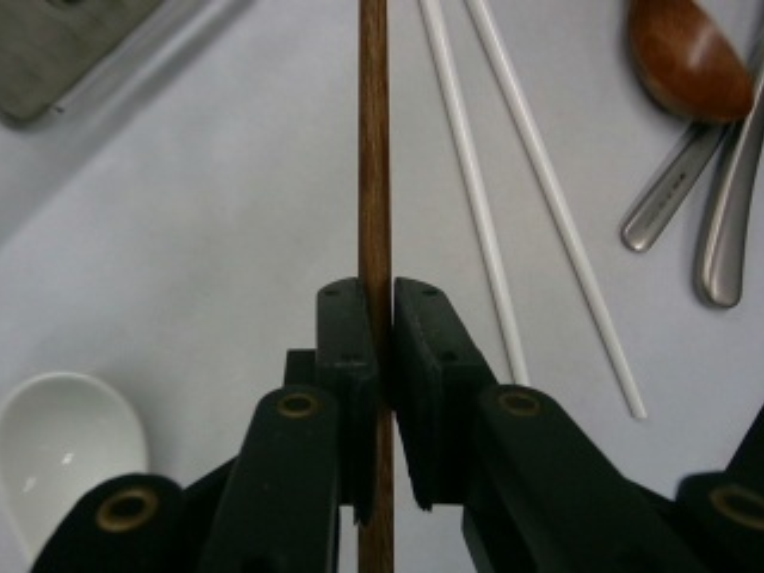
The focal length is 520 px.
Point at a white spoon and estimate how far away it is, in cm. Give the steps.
Position in the image: (68, 435)
Endpoints: (2, 491), (120, 398)
Span in the image = sqrt((120 - 2)^2 + (491 - 398)^2) = 150 px
Physical span: about 4.5 cm
Distance = focal length * physical span / span in the image = 520 * 4.5 / 150 = 15.6 cm
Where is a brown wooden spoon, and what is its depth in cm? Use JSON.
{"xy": [691, 68], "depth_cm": 19.5}
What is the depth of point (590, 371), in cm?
18.5
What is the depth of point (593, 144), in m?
0.204
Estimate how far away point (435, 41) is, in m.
0.203
